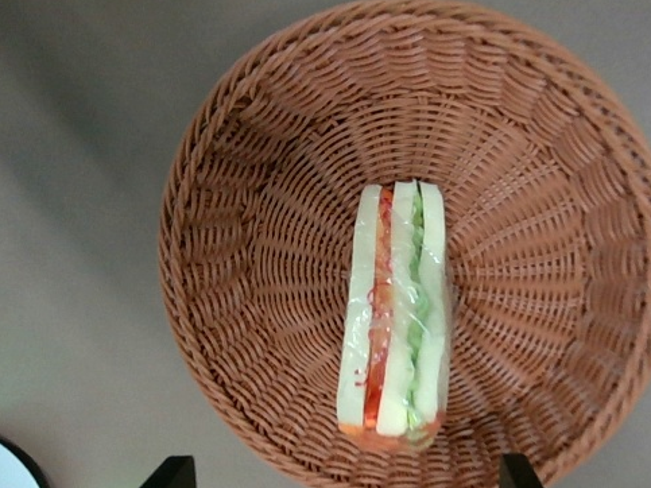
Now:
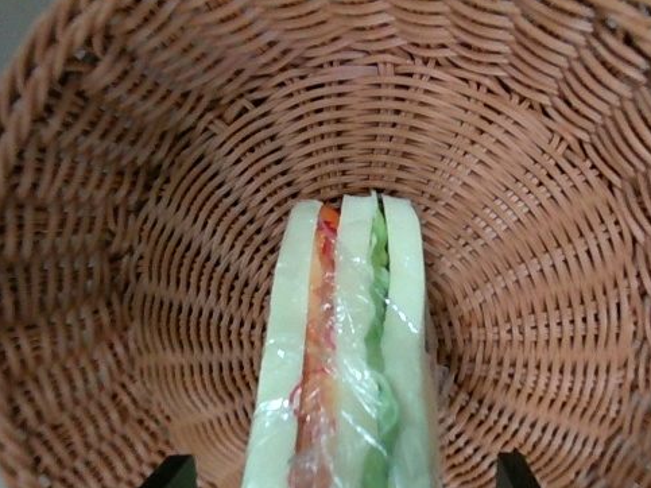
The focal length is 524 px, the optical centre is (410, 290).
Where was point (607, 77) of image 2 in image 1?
[556, 111]
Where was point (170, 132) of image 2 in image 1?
[284, 140]
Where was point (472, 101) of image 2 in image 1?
[478, 121]
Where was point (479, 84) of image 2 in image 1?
[482, 110]
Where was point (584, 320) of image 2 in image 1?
[549, 263]
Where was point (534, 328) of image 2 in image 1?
[516, 268]
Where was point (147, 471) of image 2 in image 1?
[262, 362]
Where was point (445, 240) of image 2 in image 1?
[459, 211]
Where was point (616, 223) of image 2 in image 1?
[571, 200]
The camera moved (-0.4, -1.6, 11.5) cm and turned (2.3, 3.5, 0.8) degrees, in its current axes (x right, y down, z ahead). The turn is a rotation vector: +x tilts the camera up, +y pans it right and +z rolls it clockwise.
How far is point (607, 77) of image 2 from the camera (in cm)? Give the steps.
Same point in image 1: (556, 111)
Lens distortion: small
Corrected for the turn = (556, 111) rotated by (-2.3, -3.5, -0.8) degrees = (518, 135)
Shift in x = 518 − 607 = -89 px
Pixels from centre = 518 − 410 = 108 px
Depth = (focal length × move right − pixels from centre × move ahead) / shift = (524 × (-0.4) − 108 × 11.5) / (-89) = (-209.6 − 1242) / (-89) = -1451.6 / (-89) = 16.3 cm
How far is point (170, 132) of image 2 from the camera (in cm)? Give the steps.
Same point in image 1: (284, 140)
Lens distortion: small
Corrected for the turn = (284, 140) rotated by (-2.3, -3.5, -0.8) degrees = (249, 162)
Shift in x = 249 − 170 = 79 px
Pixels from centre = 249 − 410 = -161 px
Depth = (focal length × move right − pixels from centre × move ahead) / shift = (524 × (-0.4) − (-161) × 11.5) / 79 = (-209.6 − (-1851.5)) / 79 = 1641.9 / 79 = 20.8 cm
